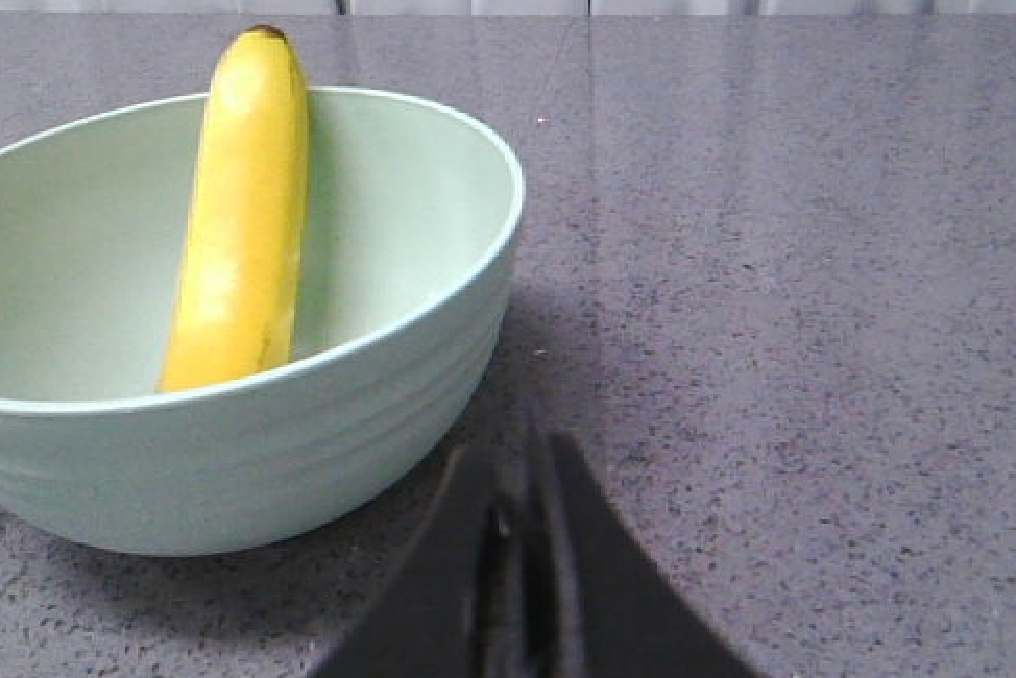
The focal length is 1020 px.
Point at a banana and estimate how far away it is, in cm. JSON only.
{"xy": [234, 313], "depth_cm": 34.2}
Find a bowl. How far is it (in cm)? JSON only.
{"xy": [7, 305], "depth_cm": 35.7}
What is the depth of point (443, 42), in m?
0.74
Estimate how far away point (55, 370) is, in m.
0.36
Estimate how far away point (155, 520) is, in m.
0.27
